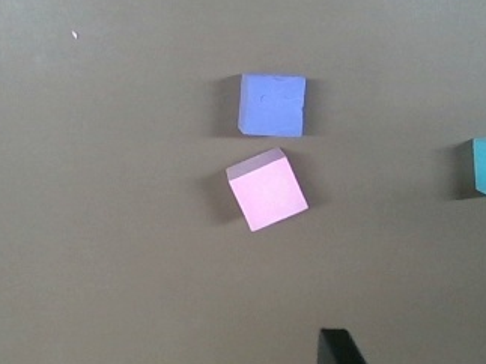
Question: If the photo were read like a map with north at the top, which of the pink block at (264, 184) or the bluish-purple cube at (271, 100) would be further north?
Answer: The bluish-purple cube.

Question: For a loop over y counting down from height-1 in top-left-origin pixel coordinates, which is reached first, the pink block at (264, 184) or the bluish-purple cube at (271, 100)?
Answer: The pink block.

